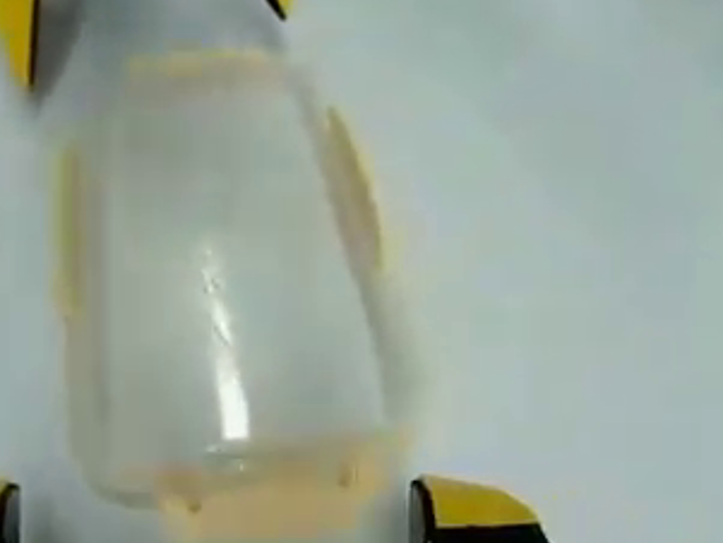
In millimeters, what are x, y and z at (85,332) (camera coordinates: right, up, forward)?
(-91, -22, 151)

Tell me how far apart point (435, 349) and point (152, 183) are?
12.5cm

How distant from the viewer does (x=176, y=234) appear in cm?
17.7

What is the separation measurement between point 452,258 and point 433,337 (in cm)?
3.5

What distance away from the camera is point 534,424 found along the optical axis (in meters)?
0.175

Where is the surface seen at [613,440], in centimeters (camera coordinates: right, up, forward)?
(10.5, -6.6, 17.9)

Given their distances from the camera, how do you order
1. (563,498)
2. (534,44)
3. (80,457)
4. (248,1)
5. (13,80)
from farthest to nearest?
(534,44) > (248,1) > (13,80) > (563,498) > (80,457)

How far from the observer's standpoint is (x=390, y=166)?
0.215 meters

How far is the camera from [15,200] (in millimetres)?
167

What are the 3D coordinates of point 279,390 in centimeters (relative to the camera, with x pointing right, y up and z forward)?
(-2.5, -3.8, 15.9)

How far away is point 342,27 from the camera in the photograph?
0.262 meters

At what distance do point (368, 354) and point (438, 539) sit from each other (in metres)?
0.086

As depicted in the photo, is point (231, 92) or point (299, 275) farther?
point (231, 92)

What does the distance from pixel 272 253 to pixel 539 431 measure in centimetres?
11.9

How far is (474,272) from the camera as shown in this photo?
0.199m

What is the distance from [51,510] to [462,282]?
164 millimetres

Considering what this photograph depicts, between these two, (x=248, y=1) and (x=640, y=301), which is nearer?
(x=640, y=301)

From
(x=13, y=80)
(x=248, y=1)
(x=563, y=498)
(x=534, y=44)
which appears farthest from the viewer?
(x=534, y=44)

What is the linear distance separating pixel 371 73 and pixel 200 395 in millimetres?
177

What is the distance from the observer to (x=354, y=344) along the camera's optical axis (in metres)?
0.172

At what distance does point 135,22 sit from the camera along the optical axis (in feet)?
0.767

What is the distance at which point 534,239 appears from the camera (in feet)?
0.705

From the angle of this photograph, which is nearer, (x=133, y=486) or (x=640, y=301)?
(x=133, y=486)
